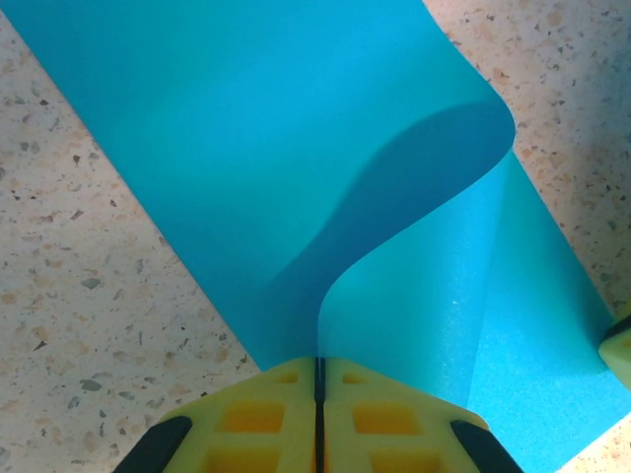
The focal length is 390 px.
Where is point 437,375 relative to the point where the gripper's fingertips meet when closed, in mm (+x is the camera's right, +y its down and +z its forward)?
(33, 5, 14)

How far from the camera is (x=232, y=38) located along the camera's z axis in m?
0.099

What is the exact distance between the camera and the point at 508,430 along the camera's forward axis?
113 mm

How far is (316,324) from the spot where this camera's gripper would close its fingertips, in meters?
0.015

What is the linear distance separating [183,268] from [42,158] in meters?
0.044

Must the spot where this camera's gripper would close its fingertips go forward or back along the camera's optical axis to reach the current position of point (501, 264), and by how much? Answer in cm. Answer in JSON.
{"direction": "forward", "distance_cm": 1.7}

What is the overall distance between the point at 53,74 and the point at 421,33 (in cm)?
9.7

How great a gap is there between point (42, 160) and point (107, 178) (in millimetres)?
16

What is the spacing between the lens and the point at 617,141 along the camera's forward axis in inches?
4.51

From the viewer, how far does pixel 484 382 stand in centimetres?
11.1

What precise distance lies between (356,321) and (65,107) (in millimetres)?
93

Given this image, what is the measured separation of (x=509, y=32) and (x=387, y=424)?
0.360 ft

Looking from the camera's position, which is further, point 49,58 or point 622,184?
point 622,184

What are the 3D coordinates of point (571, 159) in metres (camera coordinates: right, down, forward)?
(0.076, -0.023, 0.113)

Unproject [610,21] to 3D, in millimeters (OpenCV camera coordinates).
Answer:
(88, -64, 113)

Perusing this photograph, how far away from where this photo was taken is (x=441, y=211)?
0.350 feet

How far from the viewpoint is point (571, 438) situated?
11.6 centimetres

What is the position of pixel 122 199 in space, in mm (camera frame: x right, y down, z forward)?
(-49, -9, 98)

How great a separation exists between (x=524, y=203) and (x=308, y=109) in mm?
68

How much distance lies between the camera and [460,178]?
0.108 m

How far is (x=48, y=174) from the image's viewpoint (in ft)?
0.313

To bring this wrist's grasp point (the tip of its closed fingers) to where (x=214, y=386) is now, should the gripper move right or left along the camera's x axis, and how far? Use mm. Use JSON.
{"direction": "left", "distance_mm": 28}

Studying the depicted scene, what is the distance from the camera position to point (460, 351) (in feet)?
0.355
